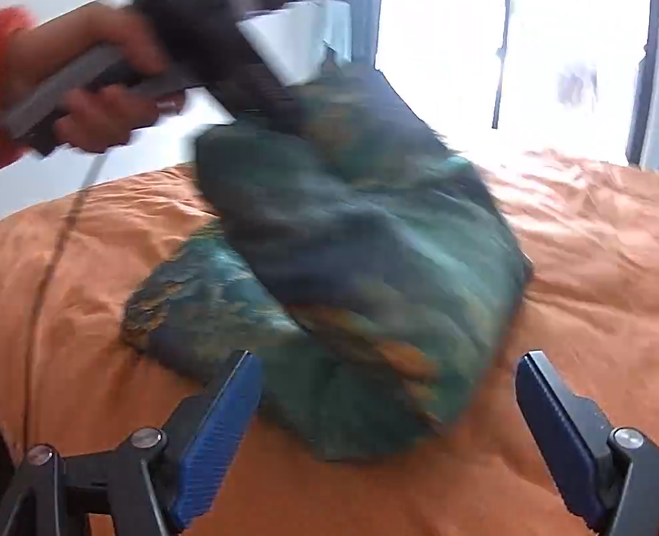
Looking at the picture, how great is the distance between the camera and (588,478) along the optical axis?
0.062 metres

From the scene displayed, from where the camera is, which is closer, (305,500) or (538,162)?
(305,500)

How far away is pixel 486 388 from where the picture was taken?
325 mm

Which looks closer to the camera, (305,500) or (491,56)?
(305,500)

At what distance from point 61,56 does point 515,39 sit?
114.31 inches

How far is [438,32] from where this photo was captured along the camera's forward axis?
2.460m

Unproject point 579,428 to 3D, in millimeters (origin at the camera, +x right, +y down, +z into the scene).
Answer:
(52, 36, 72)

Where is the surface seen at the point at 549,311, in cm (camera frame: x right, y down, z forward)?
(25.2, 5.3, 42.3)

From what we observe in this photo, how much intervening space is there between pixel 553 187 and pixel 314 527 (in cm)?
91.3

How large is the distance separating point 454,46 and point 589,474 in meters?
2.961

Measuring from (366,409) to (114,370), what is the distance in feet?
0.725

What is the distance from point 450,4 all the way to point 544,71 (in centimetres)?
81.3

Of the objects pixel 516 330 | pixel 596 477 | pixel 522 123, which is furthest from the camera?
pixel 522 123

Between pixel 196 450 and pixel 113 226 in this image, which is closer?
pixel 196 450

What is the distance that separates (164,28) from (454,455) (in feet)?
1.081

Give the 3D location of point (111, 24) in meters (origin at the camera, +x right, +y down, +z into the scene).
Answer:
(-0.121, -0.123, 0.165)

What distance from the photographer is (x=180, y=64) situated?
0.190 metres

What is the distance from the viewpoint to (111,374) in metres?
0.311

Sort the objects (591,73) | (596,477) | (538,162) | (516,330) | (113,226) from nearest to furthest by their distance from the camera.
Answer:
(596,477) < (516,330) < (113,226) < (538,162) < (591,73)

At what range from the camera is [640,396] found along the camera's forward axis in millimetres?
292

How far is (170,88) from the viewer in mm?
201

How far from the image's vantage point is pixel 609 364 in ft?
1.113

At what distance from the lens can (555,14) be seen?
2.056 m
